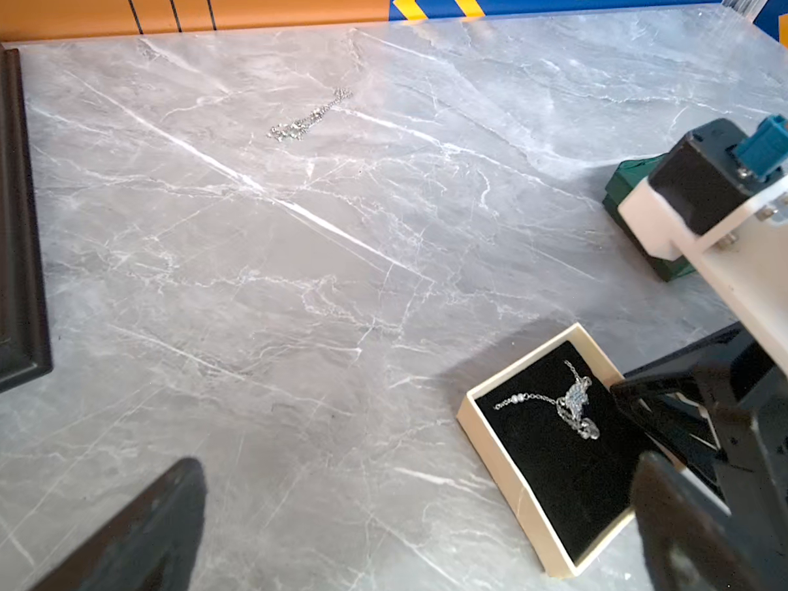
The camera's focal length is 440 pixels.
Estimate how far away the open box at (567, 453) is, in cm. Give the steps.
True size ≈ 8.1 cm
Opposite edges: (501, 492), (629, 418)
Apparent size = √((629 - 501)² + (492 - 418)²) = 148 px
Depth = focal length × true size / apparent size = 440 × 8.1 / 148 = 24.1 cm
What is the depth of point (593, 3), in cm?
64.2
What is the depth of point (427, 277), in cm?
31.0
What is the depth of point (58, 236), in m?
0.290
